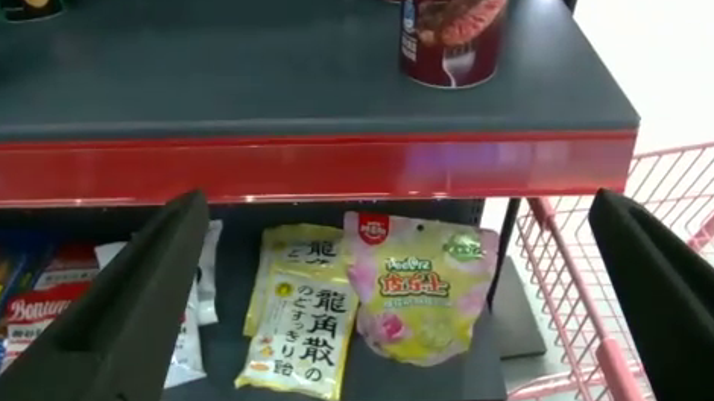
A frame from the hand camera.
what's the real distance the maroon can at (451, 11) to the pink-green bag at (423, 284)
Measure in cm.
34.0
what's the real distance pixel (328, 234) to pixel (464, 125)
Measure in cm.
49.6
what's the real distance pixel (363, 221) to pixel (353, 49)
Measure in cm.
23.6
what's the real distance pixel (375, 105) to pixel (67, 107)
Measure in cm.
19.9
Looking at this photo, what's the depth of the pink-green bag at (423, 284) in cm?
56.1
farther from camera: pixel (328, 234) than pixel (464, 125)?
yes
